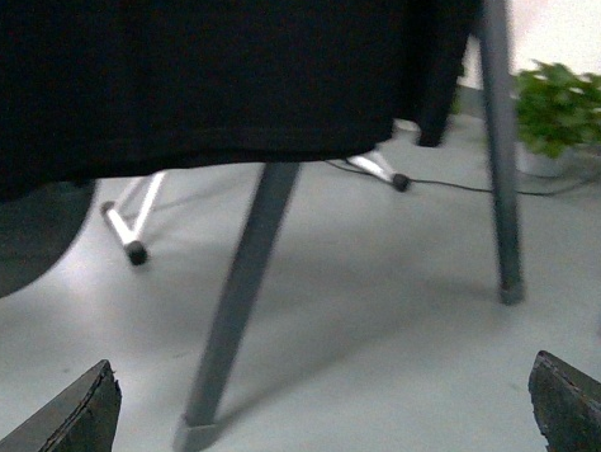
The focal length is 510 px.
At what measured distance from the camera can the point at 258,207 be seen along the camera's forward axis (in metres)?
0.51

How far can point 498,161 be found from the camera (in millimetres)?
849

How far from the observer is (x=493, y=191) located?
88.7 cm

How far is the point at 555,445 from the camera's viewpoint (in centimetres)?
9.2

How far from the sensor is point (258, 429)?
73.0 cm

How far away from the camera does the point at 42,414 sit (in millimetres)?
78

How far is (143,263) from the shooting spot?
1.09 metres

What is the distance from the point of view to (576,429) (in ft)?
0.29

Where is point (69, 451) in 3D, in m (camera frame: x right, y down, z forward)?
(-0.037, 0.036, 0.075)

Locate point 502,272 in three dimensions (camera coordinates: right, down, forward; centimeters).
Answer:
(39.0, 9.1, 99.4)

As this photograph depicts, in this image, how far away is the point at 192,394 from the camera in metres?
0.69
